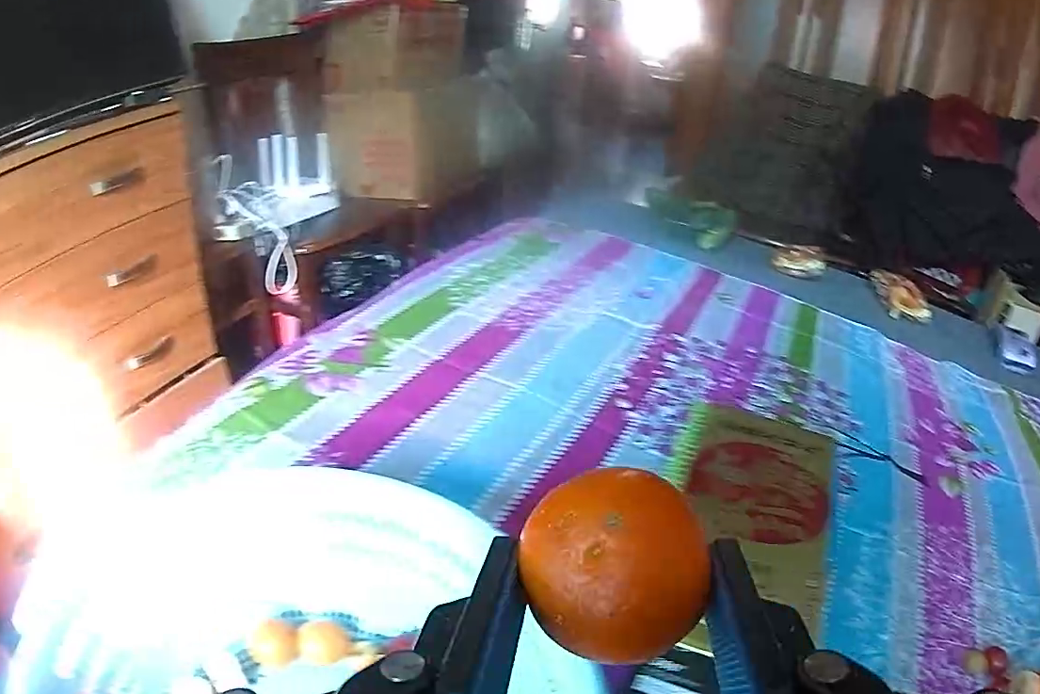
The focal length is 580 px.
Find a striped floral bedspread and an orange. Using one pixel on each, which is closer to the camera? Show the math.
Striped floral bedspread: pixel (544, 353), depth: about 62.5 cm
Orange: pixel (612, 544), depth: about 10.2 cm
Compare the depths: 10.2 < 62.5
Answer: orange
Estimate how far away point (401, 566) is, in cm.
31.1
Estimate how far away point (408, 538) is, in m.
0.303
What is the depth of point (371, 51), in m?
1.053
